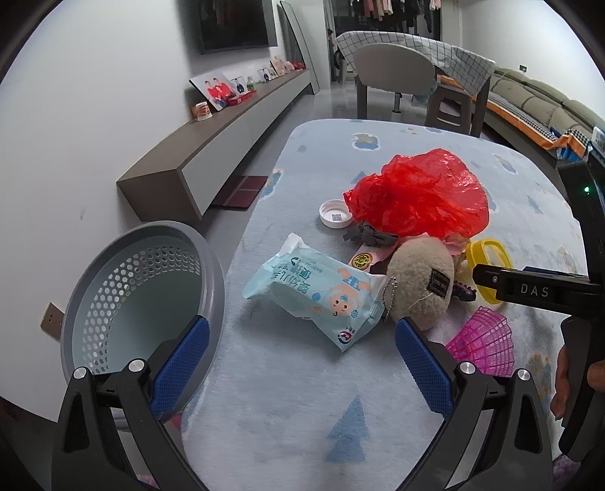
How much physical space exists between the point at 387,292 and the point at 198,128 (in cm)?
95.7

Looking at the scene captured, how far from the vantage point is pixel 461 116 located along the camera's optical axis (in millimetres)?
1060

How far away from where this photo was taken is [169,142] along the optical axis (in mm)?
732

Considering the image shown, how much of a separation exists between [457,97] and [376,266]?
1.577 meters

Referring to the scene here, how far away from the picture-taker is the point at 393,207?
0.199 m

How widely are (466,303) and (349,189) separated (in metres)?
0.207

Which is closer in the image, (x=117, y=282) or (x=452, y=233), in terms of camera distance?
(x=452, y=233)

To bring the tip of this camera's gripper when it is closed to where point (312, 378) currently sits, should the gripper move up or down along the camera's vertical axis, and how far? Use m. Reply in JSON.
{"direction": "down", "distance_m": 0.061}

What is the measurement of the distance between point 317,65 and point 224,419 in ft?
11.834

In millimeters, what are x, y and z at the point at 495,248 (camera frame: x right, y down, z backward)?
(207, -5, -187)

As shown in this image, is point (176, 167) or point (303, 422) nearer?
point (303, 422)

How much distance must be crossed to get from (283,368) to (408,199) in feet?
0.587

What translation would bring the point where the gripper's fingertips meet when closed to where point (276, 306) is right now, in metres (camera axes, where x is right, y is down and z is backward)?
(-0.024, 0.013, -0.072)

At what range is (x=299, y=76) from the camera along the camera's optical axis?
178.4 centimetres

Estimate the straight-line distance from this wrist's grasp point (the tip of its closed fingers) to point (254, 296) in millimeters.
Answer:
60

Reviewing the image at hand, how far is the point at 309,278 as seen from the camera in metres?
0.168

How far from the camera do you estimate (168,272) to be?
325 mm

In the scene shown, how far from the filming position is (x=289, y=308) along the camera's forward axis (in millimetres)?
175

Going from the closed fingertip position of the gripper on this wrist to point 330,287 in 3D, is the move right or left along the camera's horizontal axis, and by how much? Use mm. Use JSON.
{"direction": "right", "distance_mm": 20}

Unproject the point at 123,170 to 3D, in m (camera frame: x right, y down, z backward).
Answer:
(-0.652, -0.297, -0.613)

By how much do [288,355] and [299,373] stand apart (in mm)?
18

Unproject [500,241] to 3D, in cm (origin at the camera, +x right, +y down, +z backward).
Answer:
(25.9, -1.6, -22.3)

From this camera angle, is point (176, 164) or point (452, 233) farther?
point (176, 164)

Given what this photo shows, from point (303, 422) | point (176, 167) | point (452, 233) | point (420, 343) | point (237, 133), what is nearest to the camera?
point (420, 343)

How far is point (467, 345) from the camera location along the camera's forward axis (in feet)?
0.451

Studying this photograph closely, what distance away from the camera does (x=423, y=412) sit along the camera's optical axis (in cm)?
12.8

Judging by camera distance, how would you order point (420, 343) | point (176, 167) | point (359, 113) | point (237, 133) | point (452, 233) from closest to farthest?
1. point (420, 343)
2. point (452, 233)
3. point (176, 167)
4. point (237, 133)
5. point (359, 113)
